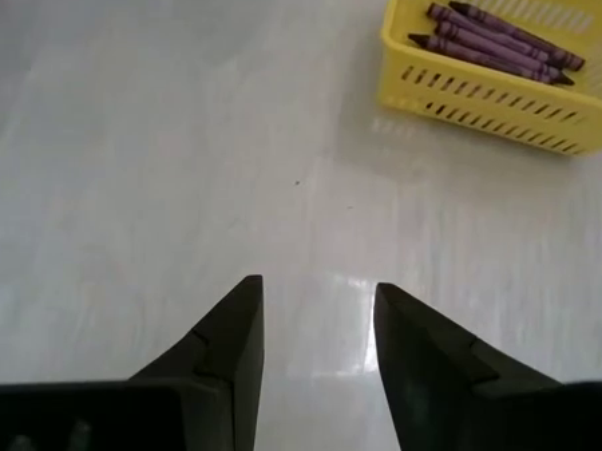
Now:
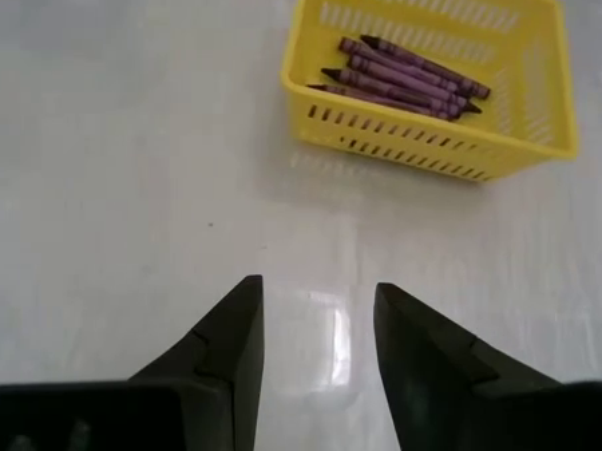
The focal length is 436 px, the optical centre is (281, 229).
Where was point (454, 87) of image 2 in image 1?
[545, 57]
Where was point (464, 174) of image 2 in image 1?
[554, 146]
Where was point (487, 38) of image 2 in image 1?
[588, 4]
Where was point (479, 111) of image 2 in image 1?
[571, 83]
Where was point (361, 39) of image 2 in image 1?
[450, 5]
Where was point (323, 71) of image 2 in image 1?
[409, 37]
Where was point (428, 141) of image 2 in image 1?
[523, 107]
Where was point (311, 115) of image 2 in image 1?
[404, 77]
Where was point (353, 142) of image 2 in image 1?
[441, 108]
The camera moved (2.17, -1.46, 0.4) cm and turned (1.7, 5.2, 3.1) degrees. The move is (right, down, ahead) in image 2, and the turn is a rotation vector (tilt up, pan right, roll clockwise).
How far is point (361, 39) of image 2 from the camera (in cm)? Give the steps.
Match in image 1: (450, 5)
Lens distortion: small
Corrected for the turn = (450, 5) rotated by (-1.7, -5.2, -3.1) degrees = (393, 20)
Shift in x = 393 − 361 = 32 px
Pixels from centre = 393 − 281 = 112 px
Depth = (focal length × move right − pixels from centre × move ahead) / shift = (436 × 2.17 − 112 × 0.4) / 32 = (946.12 − 44.8) / 32 = 901.32 / 32 = 28.2 cm
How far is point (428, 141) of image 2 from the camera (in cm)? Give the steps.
Match in image 1: (523, 107)
Lens distortion: small
Corrected for the turn = (523, 107) rotated by (-1.7, -5.2, -3.1) degrees = (466, 115)
Shift in x = 466 − 428 = 38 px
Pixels from centre = 466 − 281 = 185 px
Depth = (focal length × move right − pixels from centre × move ahead) / shift = (436 × 2.17 − 185 × 0.4) / 38 = (946.12 − 74) / 38 = 872.12 / 38 = 23.0 cm
